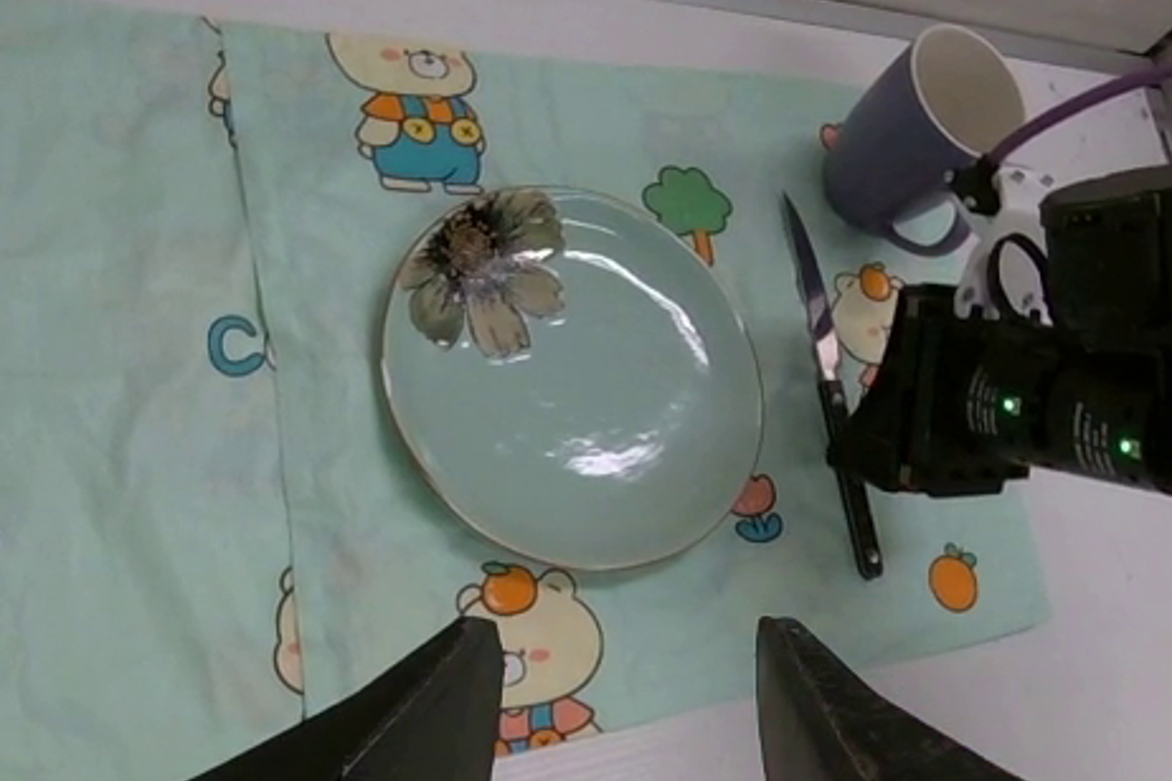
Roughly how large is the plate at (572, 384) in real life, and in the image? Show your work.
True size ≈ 19.7 cm
Edge pixels: (467, 204), (676, 552)
Size in pixels = √((676 − 467)² + (552 − 204)²) = 406 px
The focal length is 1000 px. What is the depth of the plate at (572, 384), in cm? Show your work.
Depth = focal length × true size ÷ size in pixels = 1000 × 19.7 ÷ 406 = 48.5 cm
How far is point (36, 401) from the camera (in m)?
0.39
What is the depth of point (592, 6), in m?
0.57
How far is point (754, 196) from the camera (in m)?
0.58
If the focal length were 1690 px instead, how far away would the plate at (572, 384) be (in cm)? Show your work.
Depth = focal length × true size ÷ size in pixels = 1690 × 19.7 ÷ 406 = 82.0 cm
